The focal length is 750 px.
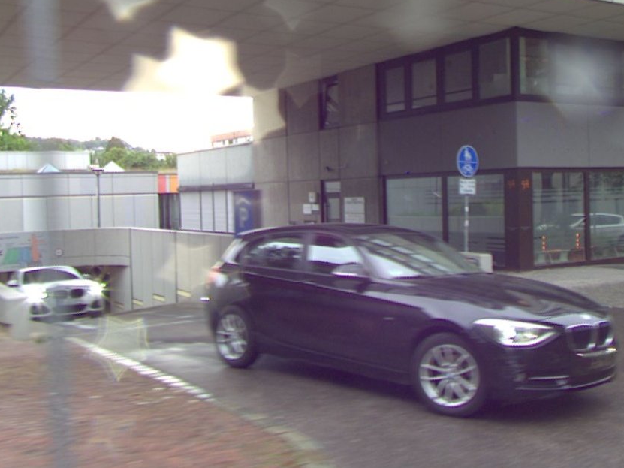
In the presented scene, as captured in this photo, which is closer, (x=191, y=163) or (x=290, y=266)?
(x=290, y=266)

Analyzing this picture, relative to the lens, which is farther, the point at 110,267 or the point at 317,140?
the point at 110,267

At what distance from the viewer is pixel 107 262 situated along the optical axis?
32.3 meters

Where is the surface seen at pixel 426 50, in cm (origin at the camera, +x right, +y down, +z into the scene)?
(296, -456, 1926)

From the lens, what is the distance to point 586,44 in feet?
58.8

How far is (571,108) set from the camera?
17.7m

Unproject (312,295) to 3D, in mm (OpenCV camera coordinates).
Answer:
(0, 534, 6740)

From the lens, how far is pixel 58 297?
16.0m

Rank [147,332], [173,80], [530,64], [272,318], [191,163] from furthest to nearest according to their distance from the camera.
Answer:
[191,163]
[173,80]
[530,64]
[147,332]
[272,318]

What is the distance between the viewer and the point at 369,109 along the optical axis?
21.3 m

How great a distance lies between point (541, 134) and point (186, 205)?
1926 centimetres

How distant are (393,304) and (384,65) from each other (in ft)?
50.7

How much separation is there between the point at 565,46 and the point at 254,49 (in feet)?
25.2

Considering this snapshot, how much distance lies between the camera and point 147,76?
2205 centimetres

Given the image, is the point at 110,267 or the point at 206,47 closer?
the point at 206,47

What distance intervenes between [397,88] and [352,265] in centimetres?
1471

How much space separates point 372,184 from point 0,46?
10.4 m

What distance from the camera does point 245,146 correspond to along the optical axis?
92.1ft

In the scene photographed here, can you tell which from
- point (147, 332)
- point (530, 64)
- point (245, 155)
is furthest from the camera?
point (245, 155)

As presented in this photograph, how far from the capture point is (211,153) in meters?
30.7

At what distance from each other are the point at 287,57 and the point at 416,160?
14.2ft

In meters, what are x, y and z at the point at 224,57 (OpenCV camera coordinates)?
(-2.30, -4.49, 19.46)

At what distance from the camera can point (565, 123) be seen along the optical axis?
1766 cm
